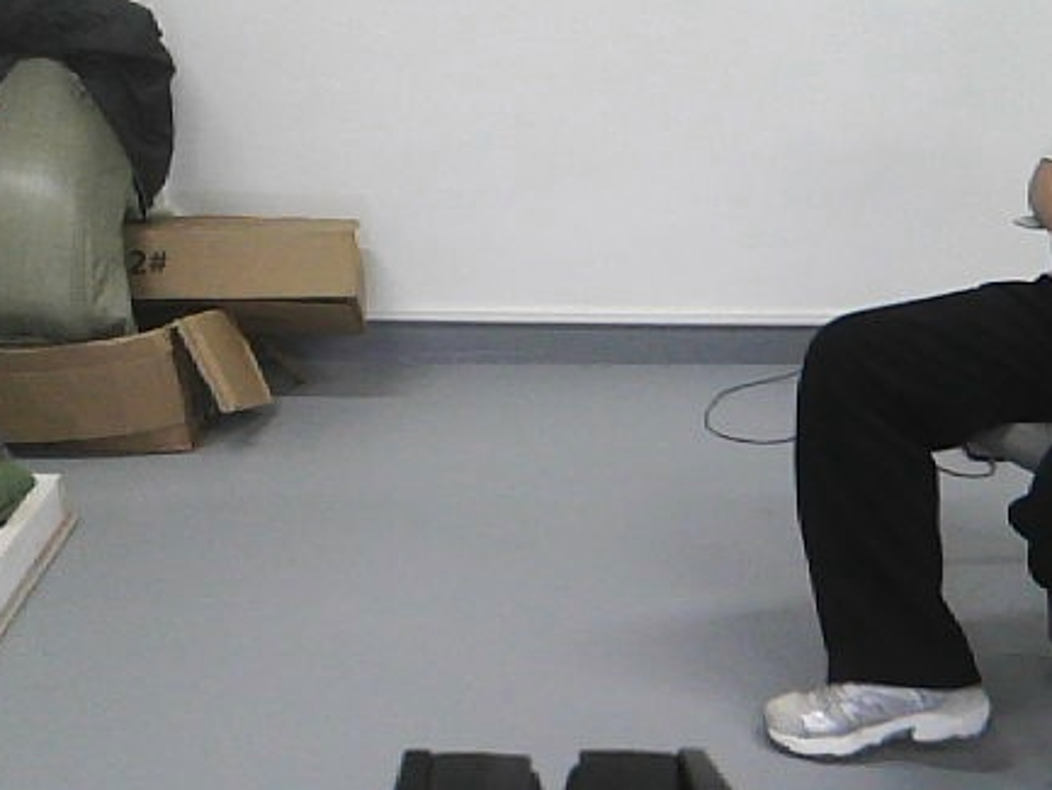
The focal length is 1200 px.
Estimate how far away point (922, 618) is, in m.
1.55
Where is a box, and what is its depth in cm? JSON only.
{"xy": [280, 273], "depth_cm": 252.9}
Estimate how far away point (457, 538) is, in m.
2.12
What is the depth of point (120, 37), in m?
2.37
